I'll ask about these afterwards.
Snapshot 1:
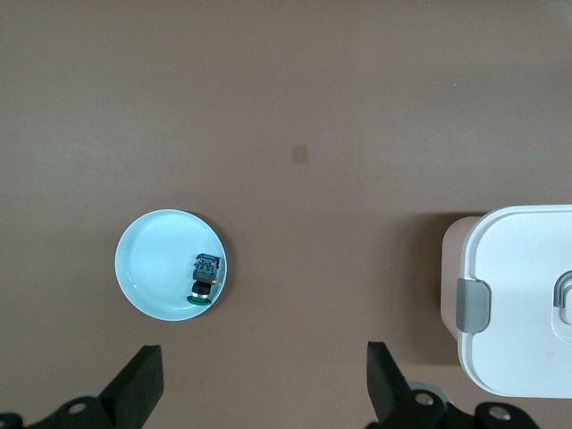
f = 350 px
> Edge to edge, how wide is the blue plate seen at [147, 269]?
18.5 centimetres
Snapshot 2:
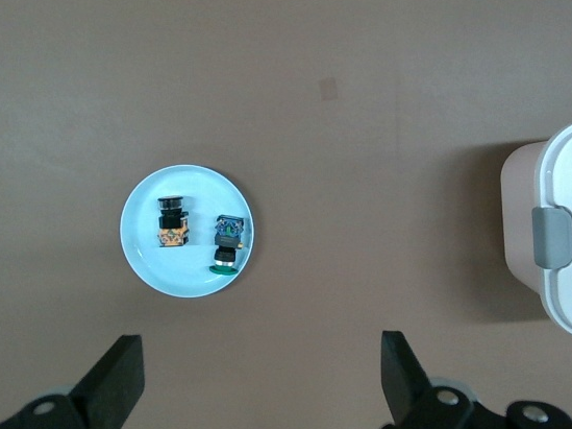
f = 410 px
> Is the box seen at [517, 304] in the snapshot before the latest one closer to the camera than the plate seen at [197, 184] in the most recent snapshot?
yes
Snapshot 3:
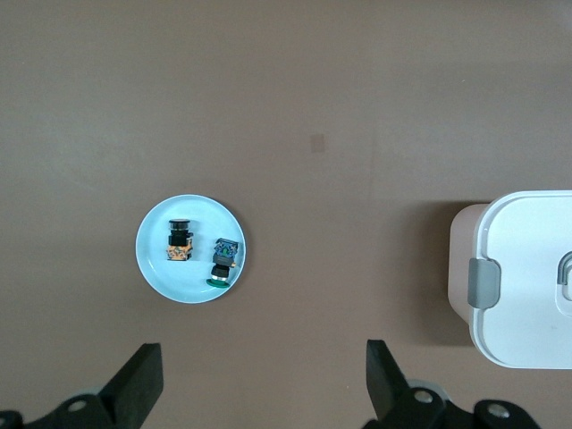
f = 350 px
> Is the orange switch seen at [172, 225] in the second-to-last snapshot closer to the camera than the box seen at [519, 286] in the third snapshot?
no
